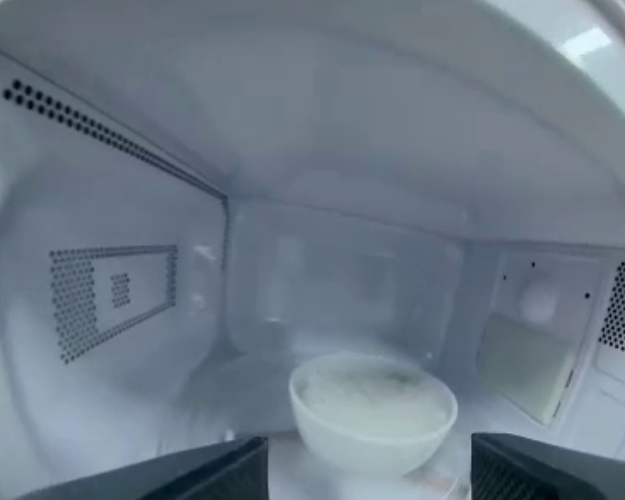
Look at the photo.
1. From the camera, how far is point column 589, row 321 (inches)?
4.4 in or so.
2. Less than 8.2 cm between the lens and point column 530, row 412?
No
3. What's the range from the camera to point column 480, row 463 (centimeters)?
It's roughly 5.2 cm from the lens.
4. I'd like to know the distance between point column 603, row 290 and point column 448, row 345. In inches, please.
Looks like 7.9 in.
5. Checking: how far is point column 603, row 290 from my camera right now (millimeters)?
Point column 603, row 290 sits about 108 mm away.
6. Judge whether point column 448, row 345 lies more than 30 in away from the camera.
No
